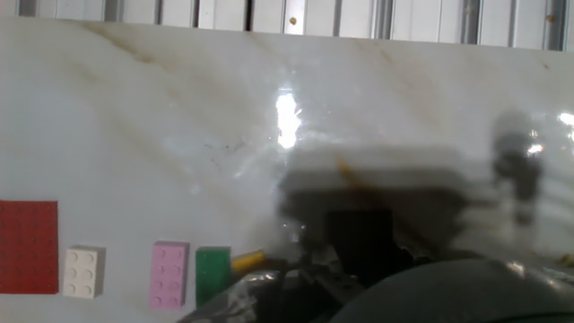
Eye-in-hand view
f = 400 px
Please tell me the depth of pixel 380,28 as seen from the camera. Use centimeters. Roughly is fine.

21

Please tell me the depth of pixel 11,185 as seen from the camera. Use centimeters. Roughly is fine.

21

Please tell me the depth of pixel 382,32 as seen from the camera. Use centimeters. Roughly is fine.

21

Please tell me the depth of pixel 179,70 as seen from the camera. Use centimeters. Roughly is fine.

21

Please tell me the depth of pixel 362,239 as seen from the camera. Use centimeters. Roughly is fine.

20

Please tell me the depth of pixel 310,196 as seen from the camera. Use centimeters. Roughly is fine.

21

Could you estimate how far pixel 513,94 is from the camera? Use centimeters. Roughly is fine.

21

